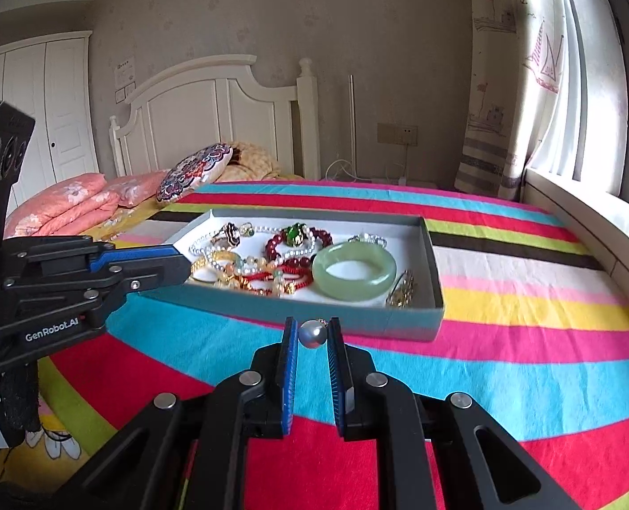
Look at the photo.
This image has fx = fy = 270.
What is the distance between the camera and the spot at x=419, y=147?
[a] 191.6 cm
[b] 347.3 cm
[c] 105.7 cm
[c]
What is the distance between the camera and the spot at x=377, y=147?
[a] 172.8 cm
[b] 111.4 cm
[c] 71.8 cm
[b]
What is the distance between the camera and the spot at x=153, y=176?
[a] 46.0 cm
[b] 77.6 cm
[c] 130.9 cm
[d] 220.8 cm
[c]
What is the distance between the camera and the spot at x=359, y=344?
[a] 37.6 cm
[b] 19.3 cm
[b]
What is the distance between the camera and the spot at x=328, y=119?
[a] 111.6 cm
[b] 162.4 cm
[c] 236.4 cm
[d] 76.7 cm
[a]
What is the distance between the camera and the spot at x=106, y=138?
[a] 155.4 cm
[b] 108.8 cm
[a]
